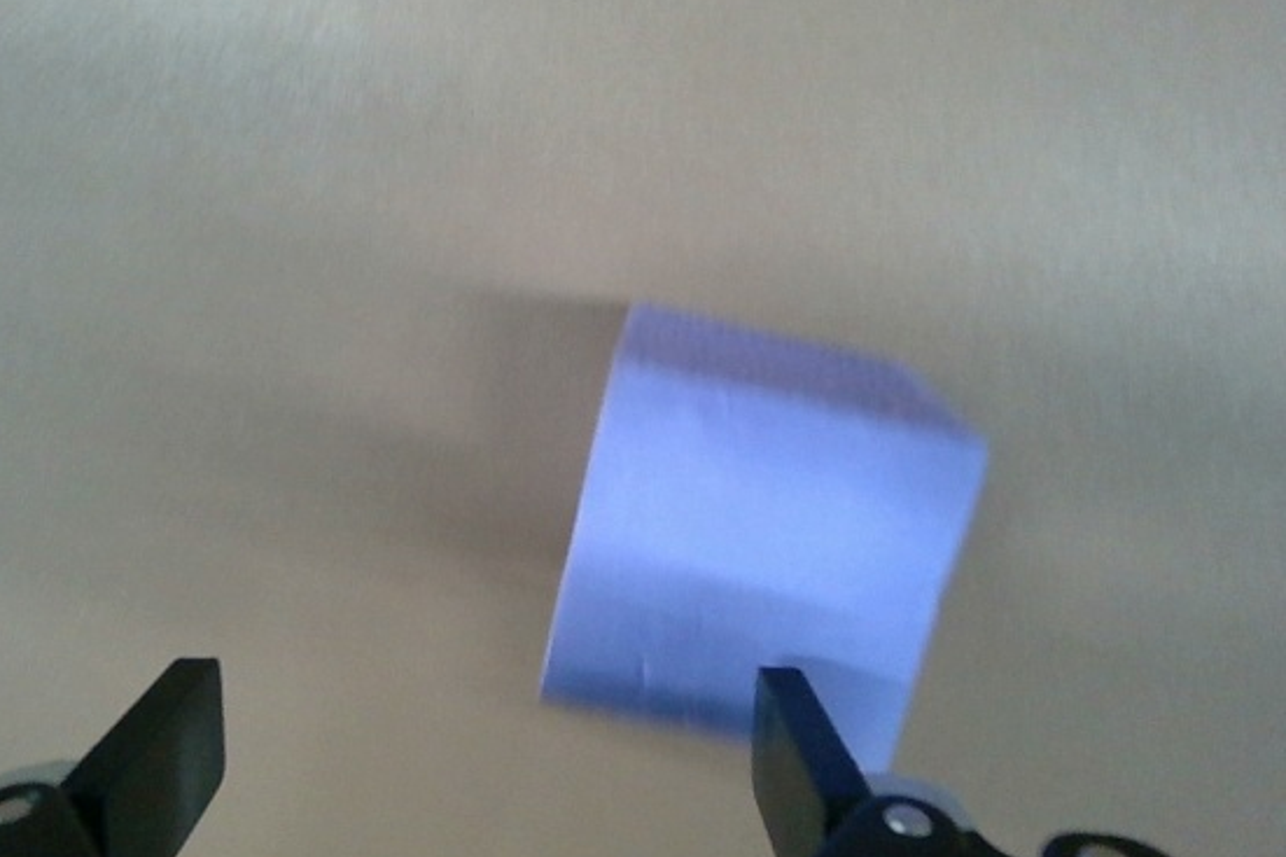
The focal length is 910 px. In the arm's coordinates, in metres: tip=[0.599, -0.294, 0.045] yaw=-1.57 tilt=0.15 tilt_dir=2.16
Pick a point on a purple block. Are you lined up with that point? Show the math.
Purple block: at (780, 493)
Spot straight below the gripper: (527, 602)
Offset right in the picture ≈ 0.048 m
Offset up in the picture ≈ 0.046 m
Picture right, in the arm's axes = (cos(yaw), sin(yaw)) = (cos(-1.57), sin(-1.57)) = (0.001, -1.000)
Picture up, in the arm's axes = (-sin(yaw), cos(yaw)) = (1.000, 0.001)
Move = offset right × picture right + offset up × picture up = 0.048 × (0.001, -1.000) + 0.046 × (1.000, 0.001) = (0.046, -0.048) m
Target = tip + move = (0.599, -0.294) + (0.046, -0.048) = (0.645, -0.342) m
Length of the move = √(0.046² + (-0.048)²) = 0.066 m
Lined up (within 0.02 m)? 0.066 ≥ 0.02, so no
